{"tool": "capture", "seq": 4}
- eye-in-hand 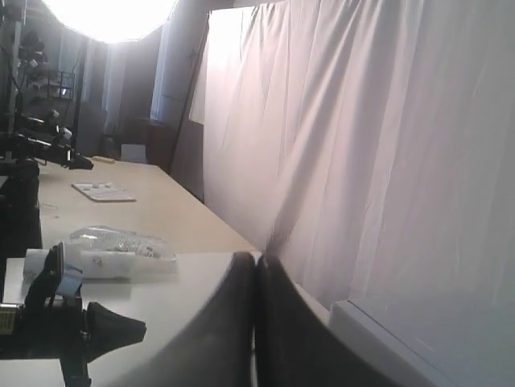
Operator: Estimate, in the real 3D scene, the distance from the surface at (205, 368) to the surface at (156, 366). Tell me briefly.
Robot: It's about 0.8 centimeters.
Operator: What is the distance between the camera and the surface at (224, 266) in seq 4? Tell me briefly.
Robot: Close to 119.5 centimeters.
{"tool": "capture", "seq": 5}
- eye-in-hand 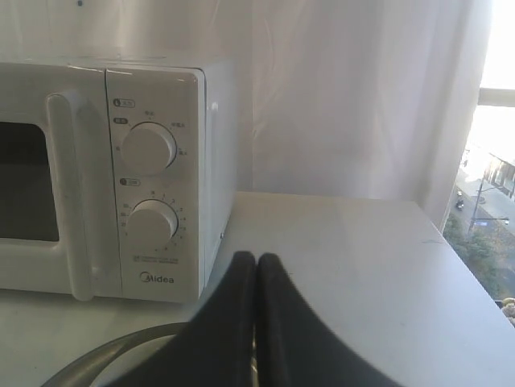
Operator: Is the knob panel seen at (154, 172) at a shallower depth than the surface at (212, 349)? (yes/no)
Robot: No
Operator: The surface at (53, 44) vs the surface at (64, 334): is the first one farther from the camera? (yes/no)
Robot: Yes
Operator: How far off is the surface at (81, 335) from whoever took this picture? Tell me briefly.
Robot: Estimated at 35.2 centimeters.
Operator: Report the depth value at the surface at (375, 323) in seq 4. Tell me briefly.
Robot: Close to 51.4 centimeters.
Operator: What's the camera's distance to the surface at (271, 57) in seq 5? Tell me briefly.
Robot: About 60.7 centimeters from the camera.
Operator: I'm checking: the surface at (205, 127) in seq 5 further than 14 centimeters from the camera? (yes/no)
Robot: Yes
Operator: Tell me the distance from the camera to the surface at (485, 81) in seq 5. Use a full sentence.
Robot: The camera is 59.6 centimeters from the surface at (485, 81) in seq 5.
